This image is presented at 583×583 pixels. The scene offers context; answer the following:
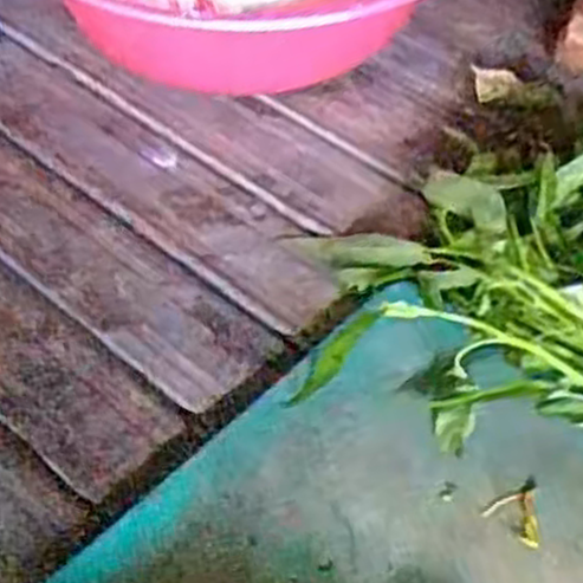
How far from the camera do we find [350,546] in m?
0.467

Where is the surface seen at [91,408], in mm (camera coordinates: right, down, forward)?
(-112, 66, 519)

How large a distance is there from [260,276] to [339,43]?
0.238 metres

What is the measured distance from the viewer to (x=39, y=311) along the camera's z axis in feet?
1.864

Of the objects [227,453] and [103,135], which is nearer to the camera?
[227,453]

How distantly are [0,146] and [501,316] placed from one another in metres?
0.358

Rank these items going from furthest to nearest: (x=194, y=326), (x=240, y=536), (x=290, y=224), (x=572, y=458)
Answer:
(x=290, y=224), (x=194, y=326), (x=572, y=458), (x=240, y=536)

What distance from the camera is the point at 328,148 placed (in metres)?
0.683

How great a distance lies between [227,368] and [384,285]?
110 millimetres

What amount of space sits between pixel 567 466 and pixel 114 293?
0.898 ft

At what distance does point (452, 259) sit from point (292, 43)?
265mm

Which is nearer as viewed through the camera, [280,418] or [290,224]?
[280,418]

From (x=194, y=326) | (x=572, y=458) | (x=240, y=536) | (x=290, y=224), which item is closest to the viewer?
(x=240, y=536)

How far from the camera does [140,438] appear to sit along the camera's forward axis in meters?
0.510

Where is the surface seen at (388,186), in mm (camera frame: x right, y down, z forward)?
(63, -70, 666)

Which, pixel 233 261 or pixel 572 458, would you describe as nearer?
pixel 572 458

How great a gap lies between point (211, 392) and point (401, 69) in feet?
1.099

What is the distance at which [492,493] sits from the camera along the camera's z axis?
491 mm

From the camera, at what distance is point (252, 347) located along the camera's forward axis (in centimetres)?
56.1

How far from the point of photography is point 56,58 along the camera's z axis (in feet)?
2.398

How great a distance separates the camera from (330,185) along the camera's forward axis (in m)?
0.661

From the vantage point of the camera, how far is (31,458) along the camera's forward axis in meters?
0.495

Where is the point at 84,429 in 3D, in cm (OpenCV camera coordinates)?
(-11.4, 7.6, 50.8)
